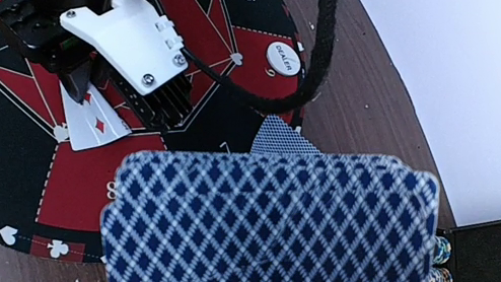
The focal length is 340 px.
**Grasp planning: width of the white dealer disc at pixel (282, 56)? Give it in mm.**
Roughly 48 mm.

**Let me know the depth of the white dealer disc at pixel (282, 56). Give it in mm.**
Roughly 404 mm.

